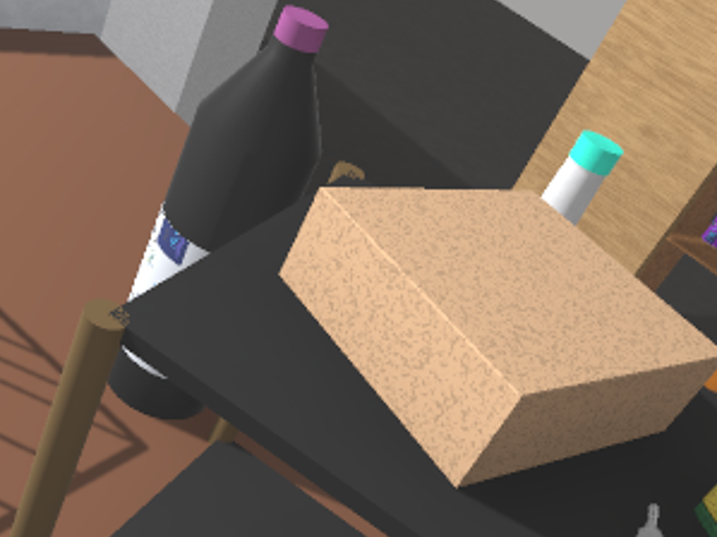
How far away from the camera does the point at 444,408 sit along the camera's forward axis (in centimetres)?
37.5

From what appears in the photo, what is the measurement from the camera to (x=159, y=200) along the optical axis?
95.7 cm

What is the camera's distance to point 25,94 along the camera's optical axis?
1021 mm

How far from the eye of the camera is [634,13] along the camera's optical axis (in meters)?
1.869

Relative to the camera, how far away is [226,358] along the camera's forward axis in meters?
0.377

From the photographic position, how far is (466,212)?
468mm

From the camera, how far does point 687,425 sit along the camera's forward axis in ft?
1.631

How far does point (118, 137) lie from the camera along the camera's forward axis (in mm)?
1030

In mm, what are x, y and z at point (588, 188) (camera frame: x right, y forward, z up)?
(154, 659, 54)

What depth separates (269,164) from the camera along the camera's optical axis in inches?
23.02
